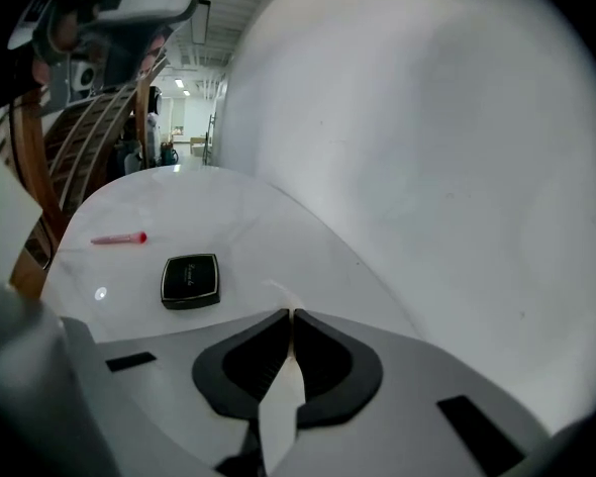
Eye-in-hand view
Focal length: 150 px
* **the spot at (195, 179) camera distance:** 42.9 centimetres
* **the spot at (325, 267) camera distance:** 25.1 centimetres
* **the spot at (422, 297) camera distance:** 19.2 centimetres
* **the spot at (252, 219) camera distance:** 31.3 centimetres
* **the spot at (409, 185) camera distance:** 19.4 centimetres
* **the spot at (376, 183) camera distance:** 24.0 centimetres
